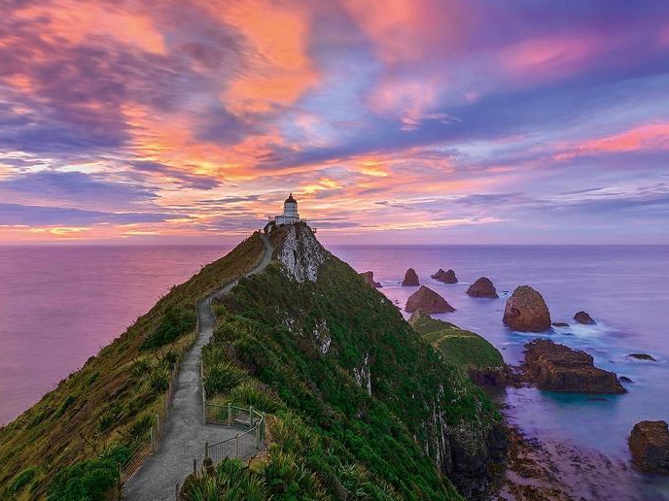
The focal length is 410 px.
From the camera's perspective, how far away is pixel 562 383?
7243 cm

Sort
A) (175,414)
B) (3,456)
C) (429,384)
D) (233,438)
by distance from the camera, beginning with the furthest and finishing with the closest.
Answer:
(429,384)
(3,456)
(175,414)
(233,438)

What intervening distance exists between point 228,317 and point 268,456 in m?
19.2

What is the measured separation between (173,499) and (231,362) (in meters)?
11.3

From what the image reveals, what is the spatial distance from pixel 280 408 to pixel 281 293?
24.1 metres

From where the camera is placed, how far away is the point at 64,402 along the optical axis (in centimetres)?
2739

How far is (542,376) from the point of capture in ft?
246

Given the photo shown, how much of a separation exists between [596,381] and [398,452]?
60.7 metres

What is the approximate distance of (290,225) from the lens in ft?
236

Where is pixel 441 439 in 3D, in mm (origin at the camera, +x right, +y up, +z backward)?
(12481, -22081, -47043)

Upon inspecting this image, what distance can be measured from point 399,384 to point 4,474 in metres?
35.7

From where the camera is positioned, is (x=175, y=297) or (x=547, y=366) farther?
(x=547, y=366)

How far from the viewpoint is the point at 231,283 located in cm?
4298

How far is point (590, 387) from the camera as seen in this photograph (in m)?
71.4

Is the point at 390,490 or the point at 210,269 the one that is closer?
the point at 390,490

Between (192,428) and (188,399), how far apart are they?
9.80 ft

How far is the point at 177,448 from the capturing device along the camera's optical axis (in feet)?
50.4

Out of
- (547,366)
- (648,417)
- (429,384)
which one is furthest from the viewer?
(547,366)

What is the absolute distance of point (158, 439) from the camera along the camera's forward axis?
627 inches

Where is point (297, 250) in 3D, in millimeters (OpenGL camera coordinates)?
(-5306, -239, -60485)

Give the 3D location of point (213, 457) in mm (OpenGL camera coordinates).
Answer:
(-4023, -7029, -14079)

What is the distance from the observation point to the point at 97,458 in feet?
45.6

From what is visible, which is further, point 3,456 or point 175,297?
point 175,297
